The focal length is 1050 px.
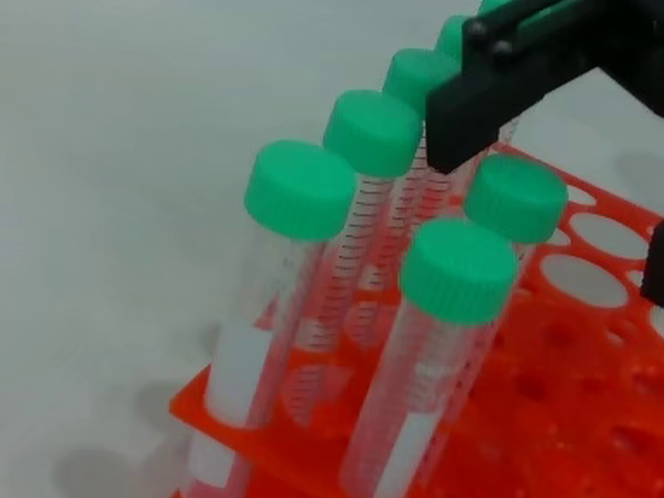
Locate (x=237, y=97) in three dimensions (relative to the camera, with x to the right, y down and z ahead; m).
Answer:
(-0.043, -0.068, 0.482)

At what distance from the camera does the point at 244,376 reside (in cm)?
22.7

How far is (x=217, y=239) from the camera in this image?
386 millimetres

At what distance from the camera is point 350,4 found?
0.616 meters

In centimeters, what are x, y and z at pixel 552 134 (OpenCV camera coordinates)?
(11.3, -5.9, 54.9)

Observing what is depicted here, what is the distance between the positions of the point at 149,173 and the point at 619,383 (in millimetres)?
202

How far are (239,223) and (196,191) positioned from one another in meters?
0.024

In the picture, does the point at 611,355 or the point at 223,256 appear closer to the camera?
the point at 611,355

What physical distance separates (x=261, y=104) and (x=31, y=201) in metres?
0.142

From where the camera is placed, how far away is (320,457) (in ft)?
0.768

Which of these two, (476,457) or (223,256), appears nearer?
(476,457)

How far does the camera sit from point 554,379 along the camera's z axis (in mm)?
287

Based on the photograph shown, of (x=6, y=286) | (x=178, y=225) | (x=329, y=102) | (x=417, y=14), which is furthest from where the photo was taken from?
(x=417, y=14)

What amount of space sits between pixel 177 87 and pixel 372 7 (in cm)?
18.7

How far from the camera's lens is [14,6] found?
49.2 cm

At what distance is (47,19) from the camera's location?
0.491 meters

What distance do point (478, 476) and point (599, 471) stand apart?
0.031 meters

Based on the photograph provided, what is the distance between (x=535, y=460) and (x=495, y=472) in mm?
11

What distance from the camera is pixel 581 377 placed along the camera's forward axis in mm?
289

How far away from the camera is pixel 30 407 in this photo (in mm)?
292

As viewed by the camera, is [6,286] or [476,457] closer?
[476,457]

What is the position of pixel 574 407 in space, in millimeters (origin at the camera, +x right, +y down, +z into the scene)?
(64, 42, 279)

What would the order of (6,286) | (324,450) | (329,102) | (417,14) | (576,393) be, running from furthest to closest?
(417,14) → (329,102) → (6,286) → (576,393) → (324,450)
